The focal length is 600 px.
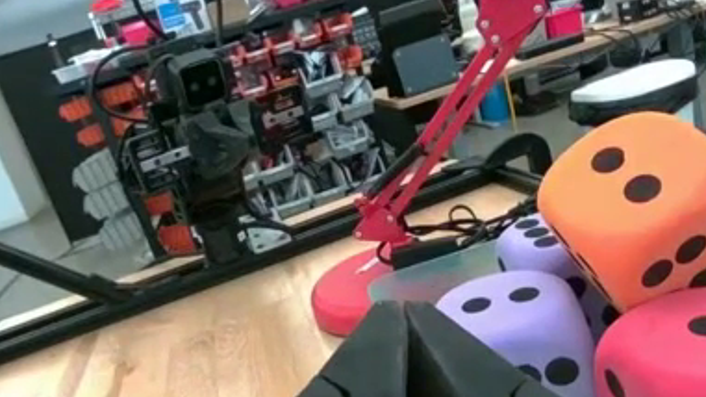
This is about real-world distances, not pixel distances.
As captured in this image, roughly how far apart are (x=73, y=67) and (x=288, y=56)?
82.3 cm

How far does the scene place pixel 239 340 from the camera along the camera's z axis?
580mm

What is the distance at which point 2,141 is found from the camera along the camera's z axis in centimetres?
442.2

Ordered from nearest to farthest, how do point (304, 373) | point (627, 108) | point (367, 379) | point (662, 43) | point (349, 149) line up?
point (367, 379) < point (304, 373) < point (627, 108) < point (349, 149) < point (662, 43)

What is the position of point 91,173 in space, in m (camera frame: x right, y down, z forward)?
(-1.108, -0.105, 2.548)

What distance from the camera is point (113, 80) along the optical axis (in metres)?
2.302

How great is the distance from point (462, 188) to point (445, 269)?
349mm

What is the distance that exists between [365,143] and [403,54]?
1.183 ft

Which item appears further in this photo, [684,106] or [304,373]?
[684,106]

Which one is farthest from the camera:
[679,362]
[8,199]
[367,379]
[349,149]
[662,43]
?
[8,199]

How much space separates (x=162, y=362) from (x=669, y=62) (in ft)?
7.340

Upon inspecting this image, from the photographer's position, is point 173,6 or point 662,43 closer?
point 173,6

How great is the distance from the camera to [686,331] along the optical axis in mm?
264

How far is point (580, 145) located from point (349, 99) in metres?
1.969

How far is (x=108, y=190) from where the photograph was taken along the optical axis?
101.28 inches

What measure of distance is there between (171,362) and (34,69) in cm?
356.4

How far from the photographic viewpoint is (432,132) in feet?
1.683

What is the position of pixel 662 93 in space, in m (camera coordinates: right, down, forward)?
(1.046, -0.353, 2.078)

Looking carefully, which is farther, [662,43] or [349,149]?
[662,43]

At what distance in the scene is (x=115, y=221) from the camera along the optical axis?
8.581 feet

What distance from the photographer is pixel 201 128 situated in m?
0.553

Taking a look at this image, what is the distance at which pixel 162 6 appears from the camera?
7.481ft

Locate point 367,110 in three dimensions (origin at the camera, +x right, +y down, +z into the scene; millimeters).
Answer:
(53, -322, 2252)
